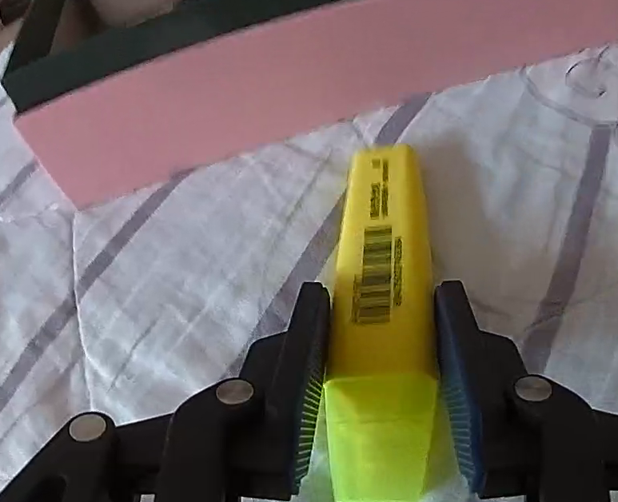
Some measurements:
Which is closest to the camera between the surface at (380,487) and the yellow highlighter at (386,221)? Reply in plain English.
Comparing the surface at (380,487) with the yellow highlighter at (386,221), the nearer to the camera is the surface at (380,487).
Let me know the depth of the surface at (537,287). Use m. No need to be exact. Reply in plain English.
The range from the camera to the surface at (537,287) is 0.12 m.
dist the yellow highlighter at (386,221) to the surface at (537,287) (m)? No need to be exact. Reply in plain English.
The real-world distance between the yellow highlighter at (386,221) and the surface at (537,287) is approximately 0.05 m.
The surface at (497,130) further away than the surface at (455,392)? (Y/N)
Y
Report the depth value at the surface at (92,302). Use m. No need to be exact. Reply in plain English.
Relative to the camera, the surface at (92,302) sits at a depth of 0.14 m.
how far away is the surface at (490,172) from the camera in this shot
Use m. No need to be exact. Reply in plain English.
The distance between the camera and the surface at (490,172) comes out to 0.15 m.
